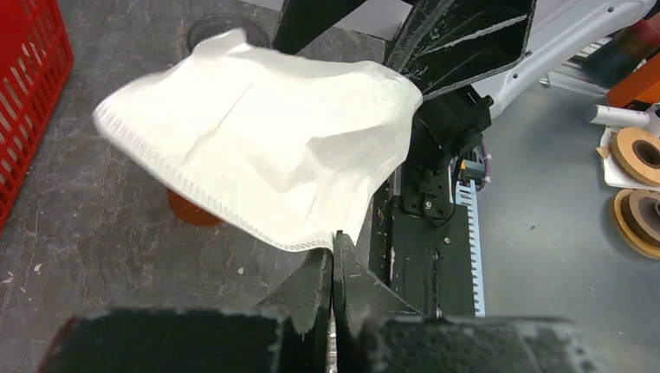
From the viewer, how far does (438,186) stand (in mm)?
533

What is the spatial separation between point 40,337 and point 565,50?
608mm

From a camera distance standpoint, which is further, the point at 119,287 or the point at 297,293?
the point at 119,287

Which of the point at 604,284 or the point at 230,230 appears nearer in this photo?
the point at 230,230

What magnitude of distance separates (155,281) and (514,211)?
19.31 inches

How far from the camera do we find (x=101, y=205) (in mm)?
431

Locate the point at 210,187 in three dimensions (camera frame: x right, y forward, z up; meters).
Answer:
(-0.038, 0.122, 0.000)

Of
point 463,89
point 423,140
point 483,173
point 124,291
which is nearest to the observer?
point 124,291

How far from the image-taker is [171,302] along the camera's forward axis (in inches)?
15.62

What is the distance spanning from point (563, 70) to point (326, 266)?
84.5 centimetres

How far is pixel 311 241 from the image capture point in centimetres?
13.0

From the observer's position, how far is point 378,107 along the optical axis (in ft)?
0.480

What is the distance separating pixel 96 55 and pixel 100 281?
326 millimetres

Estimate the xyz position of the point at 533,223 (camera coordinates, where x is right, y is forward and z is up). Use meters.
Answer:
(0.303, 0.547, -0.056)

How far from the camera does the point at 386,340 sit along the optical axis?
0.032m

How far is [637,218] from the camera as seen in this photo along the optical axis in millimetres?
553

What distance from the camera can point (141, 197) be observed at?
444 mm

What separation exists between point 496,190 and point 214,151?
528 mm

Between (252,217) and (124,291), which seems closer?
(252,217)

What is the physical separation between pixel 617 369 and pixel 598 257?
6.11 inches

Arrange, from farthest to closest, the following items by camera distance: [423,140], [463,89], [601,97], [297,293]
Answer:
[601,97], [423,140], [463,89], [297,293]

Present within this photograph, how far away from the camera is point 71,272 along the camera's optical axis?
0.390 meters

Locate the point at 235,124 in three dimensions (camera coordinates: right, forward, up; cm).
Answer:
(-3.2, 12.8, 2.1)
